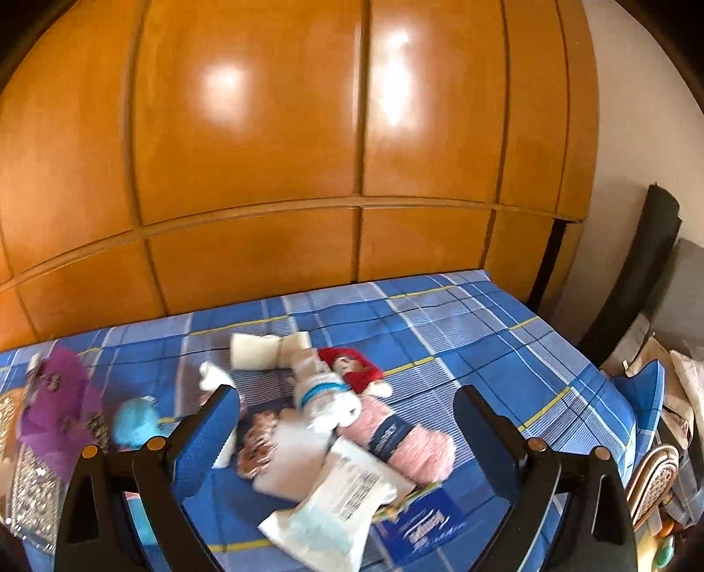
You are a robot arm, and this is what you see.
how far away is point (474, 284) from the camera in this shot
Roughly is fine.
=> Maybe 22in.
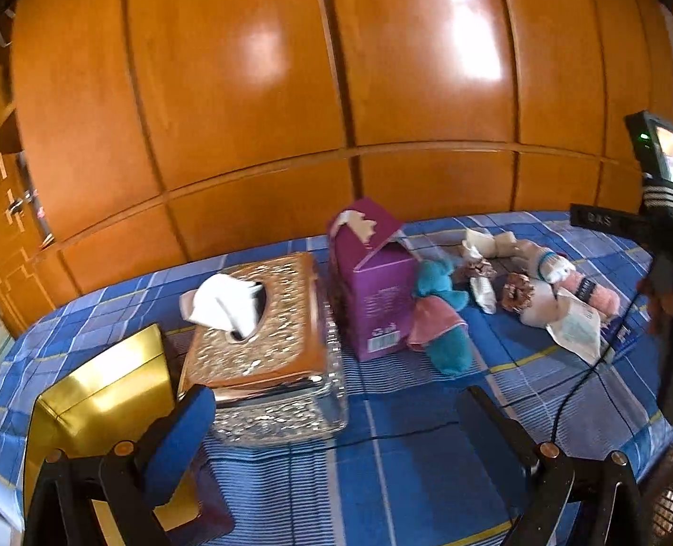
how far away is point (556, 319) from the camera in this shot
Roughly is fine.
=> Maybe 11in.
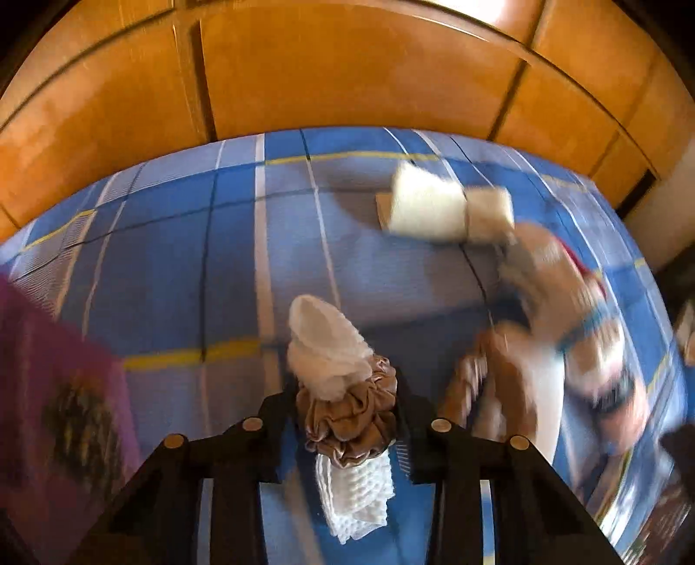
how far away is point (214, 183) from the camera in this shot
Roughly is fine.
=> Maybe 7in.
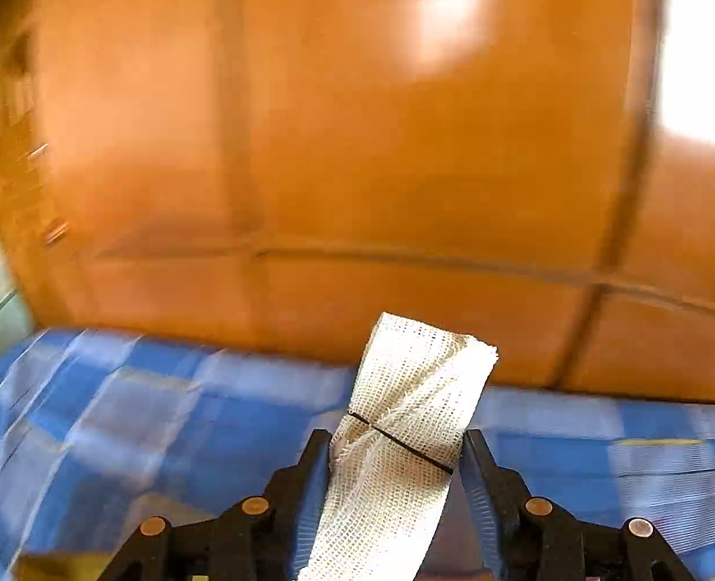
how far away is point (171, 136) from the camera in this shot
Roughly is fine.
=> Maybe 12in.
